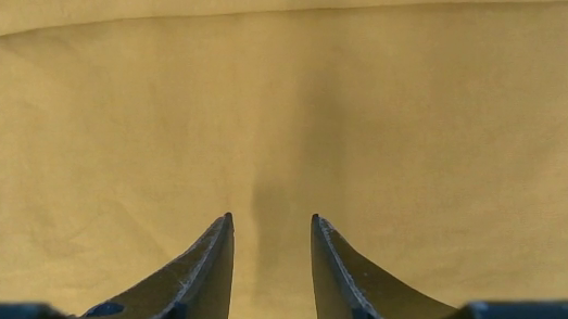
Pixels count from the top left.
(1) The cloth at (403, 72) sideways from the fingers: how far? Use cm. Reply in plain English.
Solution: The side-to-side move that centers the gripper on the cloth is 5.2 cm to the right.
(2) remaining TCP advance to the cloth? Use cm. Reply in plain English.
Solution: The approach depth from the fingertips to the cloth is about 5.5 cm.
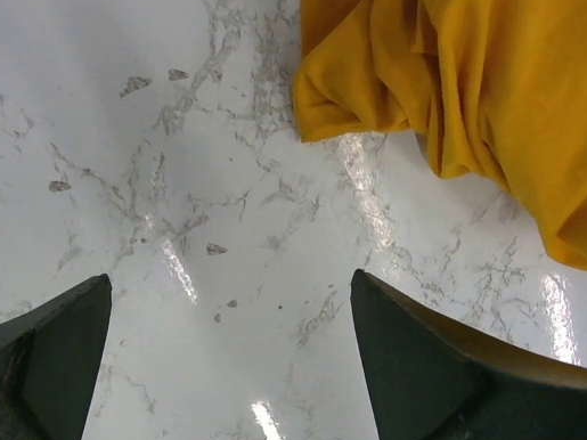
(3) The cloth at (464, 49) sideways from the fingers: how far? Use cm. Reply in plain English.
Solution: The side-to-side move that centers the gripper on the cloth is 8.5 cm to the right.
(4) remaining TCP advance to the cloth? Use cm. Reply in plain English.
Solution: The approach depth from the fingertips to the cloth is about 7.1 cm.
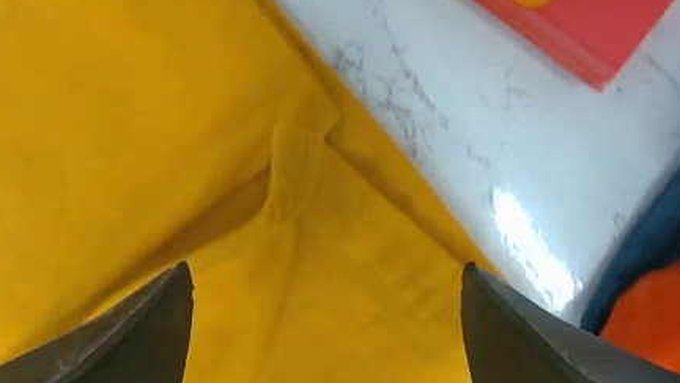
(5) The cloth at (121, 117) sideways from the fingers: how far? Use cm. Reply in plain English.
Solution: The side-to-side move that centers the gripper on the cloth at (121, 117) is 7.0 cm to the left.
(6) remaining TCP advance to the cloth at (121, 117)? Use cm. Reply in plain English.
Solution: The approach depth from the fingertips to the cloth at (121, 117) is about 7.6 cm.
